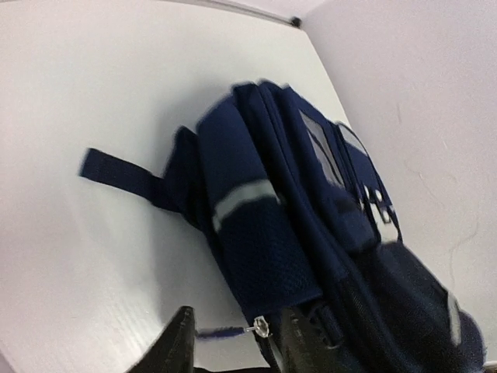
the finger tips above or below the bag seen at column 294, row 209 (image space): Below.
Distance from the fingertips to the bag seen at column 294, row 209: 9.0 cm.
